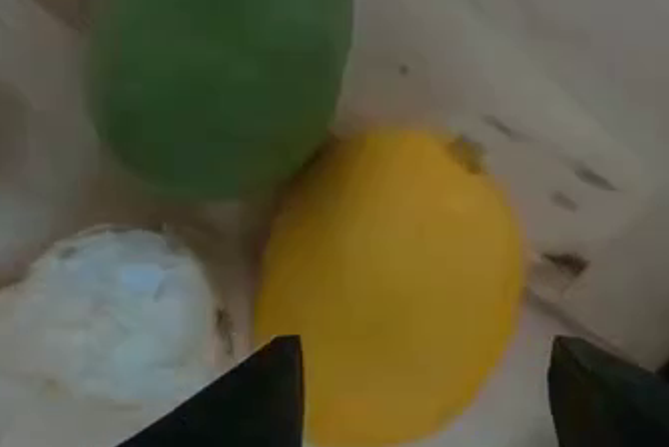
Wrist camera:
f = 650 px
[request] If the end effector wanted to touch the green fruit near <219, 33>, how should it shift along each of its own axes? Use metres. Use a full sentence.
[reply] In the gripper's frame, the offset from the fingertips to the green fruit near <219, 33> is 0.035 m left, 0.052 m up and 0.015 m forward.
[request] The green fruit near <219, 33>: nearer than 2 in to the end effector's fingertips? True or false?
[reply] false
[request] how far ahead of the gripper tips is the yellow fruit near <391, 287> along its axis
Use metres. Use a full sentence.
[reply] Ignoring sideways offset, the yellow fruit near <391, 287> is ahead of the fingertips along the approach axis by 0.015 m.
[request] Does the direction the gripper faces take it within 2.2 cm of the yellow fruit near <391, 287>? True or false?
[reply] true
